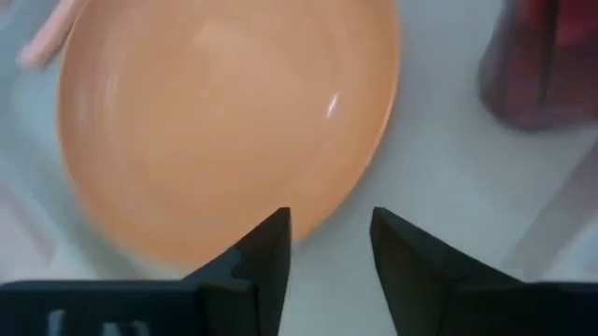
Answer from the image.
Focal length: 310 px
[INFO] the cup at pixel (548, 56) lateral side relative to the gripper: right
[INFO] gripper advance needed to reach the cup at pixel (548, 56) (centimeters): 3.4
